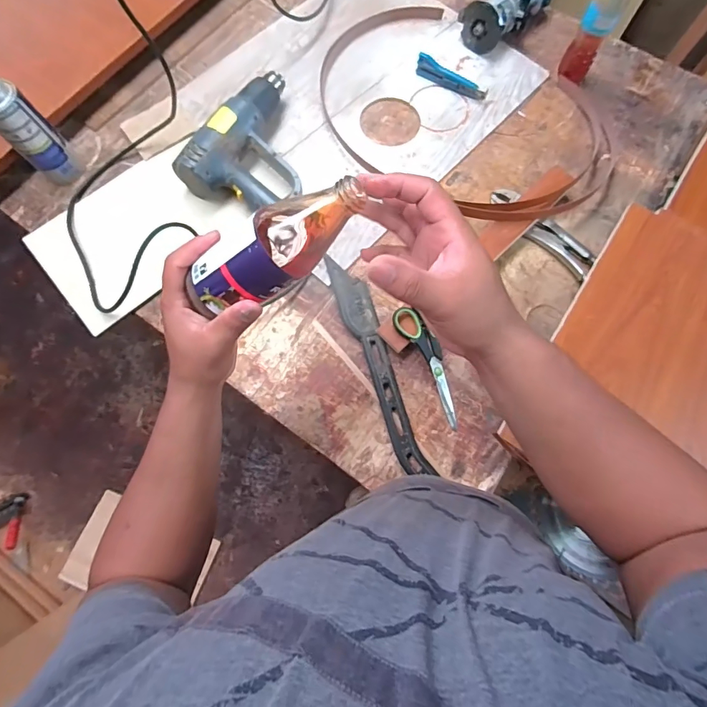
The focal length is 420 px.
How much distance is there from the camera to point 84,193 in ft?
2.36

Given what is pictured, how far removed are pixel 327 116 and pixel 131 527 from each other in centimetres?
70.0

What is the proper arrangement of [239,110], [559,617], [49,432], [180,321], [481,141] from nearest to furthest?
1. [559,617]
2. [180,321]
3. [239,110]
4. [481,141]
5. [49,432]

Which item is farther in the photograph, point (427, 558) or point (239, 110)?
point (239, 110)

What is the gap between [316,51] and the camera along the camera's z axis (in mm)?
801

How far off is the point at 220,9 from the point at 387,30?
13.48 inches

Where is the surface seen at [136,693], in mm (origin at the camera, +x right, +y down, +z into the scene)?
(-110, 172, 231)

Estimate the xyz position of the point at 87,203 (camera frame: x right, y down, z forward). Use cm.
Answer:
(-44.8, -25.6, 70.6)

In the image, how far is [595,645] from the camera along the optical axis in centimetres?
20.9

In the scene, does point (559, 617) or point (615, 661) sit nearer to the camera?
point (615, 661)

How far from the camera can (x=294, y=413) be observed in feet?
2.05

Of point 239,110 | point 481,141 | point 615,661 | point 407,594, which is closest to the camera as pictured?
point 615,661

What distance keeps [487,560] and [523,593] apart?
0.05m

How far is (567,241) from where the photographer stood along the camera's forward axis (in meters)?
0.67

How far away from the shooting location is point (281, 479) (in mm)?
1434

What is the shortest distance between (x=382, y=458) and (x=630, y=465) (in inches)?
13.55

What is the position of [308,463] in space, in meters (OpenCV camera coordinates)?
(-0.149, 0.360, 1.446)

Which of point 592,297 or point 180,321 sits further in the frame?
point 592,297

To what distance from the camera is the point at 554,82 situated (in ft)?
2.56

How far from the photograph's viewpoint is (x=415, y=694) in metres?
0.21

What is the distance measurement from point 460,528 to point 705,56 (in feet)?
6.33

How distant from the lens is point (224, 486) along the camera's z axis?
1.42m

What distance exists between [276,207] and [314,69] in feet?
2.12
